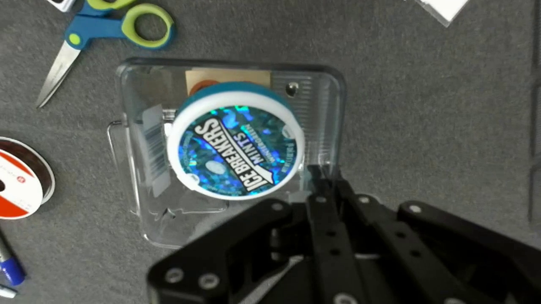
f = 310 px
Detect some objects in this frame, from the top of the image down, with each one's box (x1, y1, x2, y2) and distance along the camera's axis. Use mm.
1. blue green scissors: [36, 0, 175, 108], 294 mm
2. round mint container: [167, 82, 305, 200], 159 mm
3. ribbon spool: [0, 137, 55, 220], 351 mm

